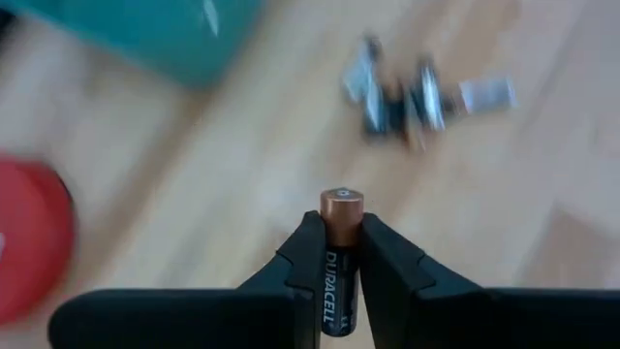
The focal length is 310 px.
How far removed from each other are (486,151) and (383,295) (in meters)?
0.19

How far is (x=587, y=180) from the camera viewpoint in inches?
8.46

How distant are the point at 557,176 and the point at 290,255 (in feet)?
0.75

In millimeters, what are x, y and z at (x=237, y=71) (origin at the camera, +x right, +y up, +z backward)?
(-63, 90, -264)

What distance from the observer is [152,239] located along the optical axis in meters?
0.25

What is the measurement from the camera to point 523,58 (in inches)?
9.28

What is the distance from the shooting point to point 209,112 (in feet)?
0.85

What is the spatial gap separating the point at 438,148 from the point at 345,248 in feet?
0.55

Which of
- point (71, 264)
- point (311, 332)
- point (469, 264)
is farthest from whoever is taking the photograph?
point (71, 264)

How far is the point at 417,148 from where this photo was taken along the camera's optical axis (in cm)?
23.4

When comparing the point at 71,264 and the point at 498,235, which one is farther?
the point at 71,264

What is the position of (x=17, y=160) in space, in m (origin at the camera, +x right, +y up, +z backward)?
(-0.236, 0.014, -0.249)

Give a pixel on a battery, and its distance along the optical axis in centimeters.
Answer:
(341,254), 9.3 centimeters

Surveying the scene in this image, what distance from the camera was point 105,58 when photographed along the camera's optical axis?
0.28 metres

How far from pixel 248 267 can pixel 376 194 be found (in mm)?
109

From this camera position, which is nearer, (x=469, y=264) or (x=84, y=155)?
(x=469, y=264)

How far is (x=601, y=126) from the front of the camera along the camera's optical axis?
22.0 cm

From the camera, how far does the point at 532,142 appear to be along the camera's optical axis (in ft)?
0.73
